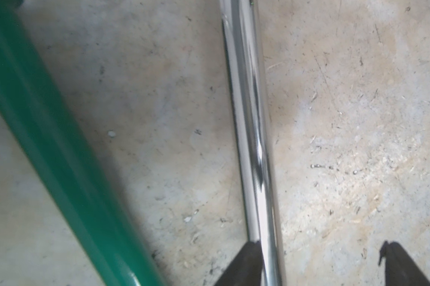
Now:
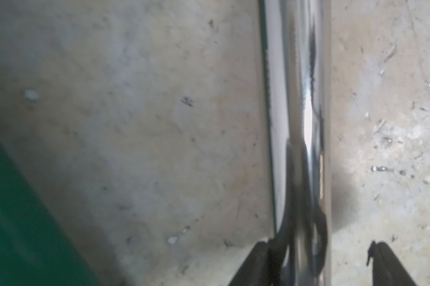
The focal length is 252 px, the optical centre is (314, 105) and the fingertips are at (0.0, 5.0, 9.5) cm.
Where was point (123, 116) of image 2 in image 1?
[161, 142]
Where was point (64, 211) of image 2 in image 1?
[124, 202]
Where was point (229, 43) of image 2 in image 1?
[221, 98]
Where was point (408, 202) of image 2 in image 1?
[337, 186]
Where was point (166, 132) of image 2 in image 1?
[185, 150]
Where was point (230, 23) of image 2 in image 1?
[222, 87]
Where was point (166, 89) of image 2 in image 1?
[186, 126]
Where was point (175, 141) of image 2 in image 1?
[191, 155]
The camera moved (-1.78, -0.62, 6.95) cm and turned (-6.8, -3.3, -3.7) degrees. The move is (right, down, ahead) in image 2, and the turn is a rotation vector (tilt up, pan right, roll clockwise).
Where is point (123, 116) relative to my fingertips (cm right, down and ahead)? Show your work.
Same point in image 1: (161, 142)
Lens distortion: small
Corrected for the turn = (161, 142) rotated by (6.8, 3.3, 3.7) degrees = (180, 102)
Disparity in x = 180 − 123 = 57 px
Pixels from centre = 180 − 314 = -134 px
Depth = (focal length × move right − pixels from centre × move ahead) / disparity = (252 × (-1.78) − (-134) × 6.95) / 57 = (-448.56 − (-931.3)) / 57 = 482.74 / 57 = 8.5 cm
Right of the camera = (x − centre x) × depth / focal length = (123 − 314) × 8.5 / 252 = -6.4 cm
Down from the camera = (y − centre y) × depth / focal length = (116 − 105) × 8.5 / 252 = 0.4 cm
Offset = (right, down, depth) − fingertips = (-6.4, 0.4, 8.5) − (0.0, 5.0, 9.5) = (-6.4, -4.6, -1.0) cm
Between the fingers? no
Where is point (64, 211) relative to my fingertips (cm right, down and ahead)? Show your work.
Same point in image 1: (124, 202)
Lens distortion: small
Corrected for the turn = (124, 202) rotated by (6.8, 3.3, 3.7) degrees = (147, 155)
Disparity in x = 147 − 64 = 83 px
Pixels from centre = 147 − 314 = -167 px
Depth = (focal length × move right − pixels from centre × move ahead) / disparity = (252 × (-1.78) − (-167) × 6.95) / 83 = (-448.56 − (-1160.65)) / 83 = 712.09 / 83 = 8.6 cm
Right of the camera ≈ -8.5 cm
Down from the camera ≈ 3.4 cm
Offset = (right, down, depth) − fingertips = (-8.5, 3.4, 8.6) − (0.0, 5.0, 9.5) = (-8.5, -1.6, -0.9) cm
Between the fingers? no
